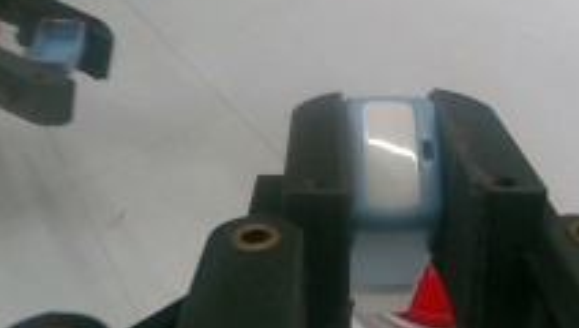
Operator: Depth-wise, the spot at (228, 179) or the spot at (151, 288): which comes first?
Robot: The spot at (151, 288).
Operator: Where along the depth axis is the spot at (61, 170), counting from the camera?
Robot: Roughly 32.3 cm.
Operator: Judging from the image, how far is the spot at (378, 228) from the spot at (61, 170)?
Robot: Roughly 27.0 cm.
Operator: What's the length of the vector from the spot at (572, 50) to the spot at (151, 288)?
Robot: Roughly 25.5 cm.
Operator: What is the depth value of the spot at (378, 228)?
Robot: Roughly 8.7 cm.
Operator: Report the depth value at the spot at (148, 228).
Robot: Roughly 28.0 cm.
Operator: The spot at (4, 280) and the spot at (572, 50): which is further from the camera?
Robot: The spot at (572, 50).
Operator: For the log: distance between the spot at (148, 228) and the spot at (4, 280)?
Robot: Roughly 6.4 cm.
